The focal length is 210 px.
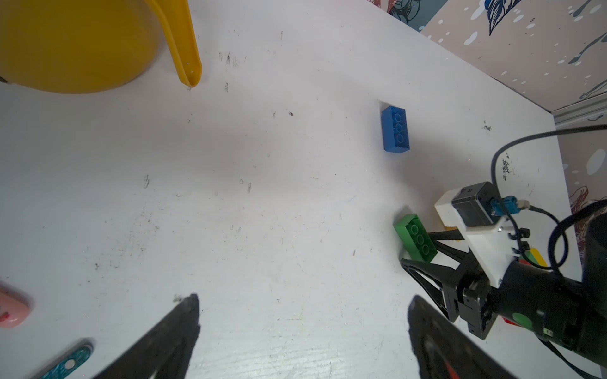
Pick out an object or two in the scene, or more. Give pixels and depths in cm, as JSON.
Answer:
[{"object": "yellow jug", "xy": [75, 46], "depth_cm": 14.9}, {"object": "blue brick", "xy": [396, 130], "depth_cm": 32.4}]

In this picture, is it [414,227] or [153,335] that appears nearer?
[153,335]

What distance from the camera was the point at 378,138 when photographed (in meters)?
0.337

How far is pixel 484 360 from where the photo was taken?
6.2 centimetres

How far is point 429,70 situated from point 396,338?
17.62 inches

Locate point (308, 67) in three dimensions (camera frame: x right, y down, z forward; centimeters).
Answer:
(0.9, -16.0, 30.9)

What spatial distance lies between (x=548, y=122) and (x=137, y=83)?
0.952 metres

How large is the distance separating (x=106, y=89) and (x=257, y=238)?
201mm

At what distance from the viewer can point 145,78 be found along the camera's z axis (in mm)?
224

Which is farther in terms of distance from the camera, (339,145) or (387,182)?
(387,182)

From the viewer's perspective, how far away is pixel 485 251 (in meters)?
0.219

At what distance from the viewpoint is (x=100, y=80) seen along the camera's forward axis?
188mm

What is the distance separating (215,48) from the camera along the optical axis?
10.21 inches

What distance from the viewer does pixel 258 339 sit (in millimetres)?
221

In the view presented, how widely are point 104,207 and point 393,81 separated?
0.430 meters

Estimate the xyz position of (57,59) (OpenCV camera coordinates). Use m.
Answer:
(-0.177, -0.085, 0.153)

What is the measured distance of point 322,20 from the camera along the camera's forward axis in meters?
0.336

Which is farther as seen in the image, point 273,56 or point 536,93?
point 536,93
